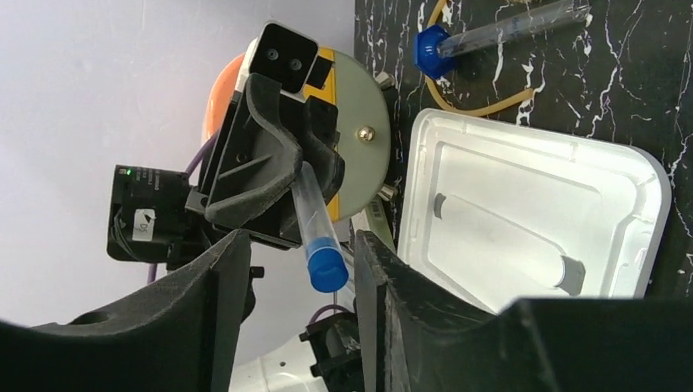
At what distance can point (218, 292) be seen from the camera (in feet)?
0.32

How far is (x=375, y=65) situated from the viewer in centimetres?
64.8

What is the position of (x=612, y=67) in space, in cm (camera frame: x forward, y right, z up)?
(31.4, 18.8, 9.1)

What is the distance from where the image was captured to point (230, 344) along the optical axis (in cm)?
11.2

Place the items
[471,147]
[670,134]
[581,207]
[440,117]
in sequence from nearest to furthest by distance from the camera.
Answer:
1. [670,134]
2. [581,207]
3. [471,147]
4. [440,117]

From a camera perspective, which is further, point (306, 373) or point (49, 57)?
point (49, 57)

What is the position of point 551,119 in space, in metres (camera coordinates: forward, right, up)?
(0.364, 0.168, 0.063)

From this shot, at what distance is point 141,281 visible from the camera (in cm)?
70.9

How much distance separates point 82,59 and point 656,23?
68.8cm

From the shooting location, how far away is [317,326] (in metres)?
0.51

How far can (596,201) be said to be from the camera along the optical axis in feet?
1.07

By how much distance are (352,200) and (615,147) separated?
311mm

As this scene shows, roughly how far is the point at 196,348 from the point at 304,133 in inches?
7.36

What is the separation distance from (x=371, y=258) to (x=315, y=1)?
0.71m

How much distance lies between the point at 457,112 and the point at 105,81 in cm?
52.1

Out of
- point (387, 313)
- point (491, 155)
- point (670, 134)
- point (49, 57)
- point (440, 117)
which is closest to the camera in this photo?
point (387, 313)

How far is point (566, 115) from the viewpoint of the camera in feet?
1.15

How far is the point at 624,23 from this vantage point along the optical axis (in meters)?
0.30

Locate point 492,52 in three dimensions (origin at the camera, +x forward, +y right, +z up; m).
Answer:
(0.422, 0.140, 0.138)

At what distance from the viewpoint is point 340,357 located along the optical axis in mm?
476

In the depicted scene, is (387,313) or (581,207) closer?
(387,313)

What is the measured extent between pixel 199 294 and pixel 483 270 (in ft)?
1.31

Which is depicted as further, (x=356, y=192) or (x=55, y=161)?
(x=55, y=161)
